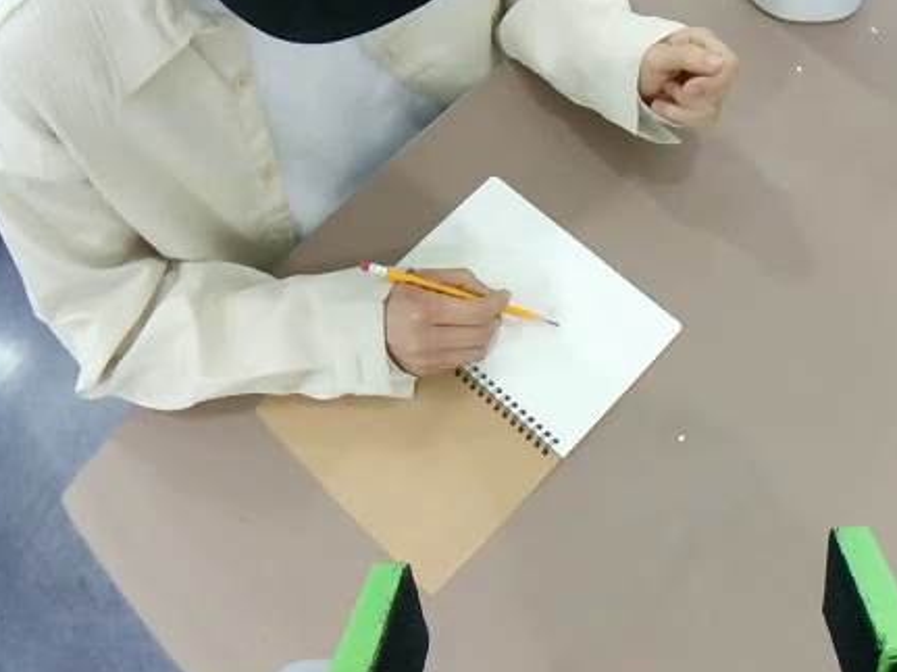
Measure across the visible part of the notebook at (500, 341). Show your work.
True size ≈ 28.1 cm
Opposite edges: (341, 506), (589, 251)
Apparent size = √((589 - 341)² + (506 - 251)²) = 356 px
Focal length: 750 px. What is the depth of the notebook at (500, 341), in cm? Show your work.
Distance = focal length · true size / apparent size = 750 · 28.1 / 356 = 59.2 cm
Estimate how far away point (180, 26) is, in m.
0.423
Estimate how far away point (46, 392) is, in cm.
149.0
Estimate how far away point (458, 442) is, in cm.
56.1
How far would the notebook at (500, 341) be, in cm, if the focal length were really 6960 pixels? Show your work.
Distance = focal length · true size / apparent size = 6960 · 28.1 / 356 = 549.4 cm
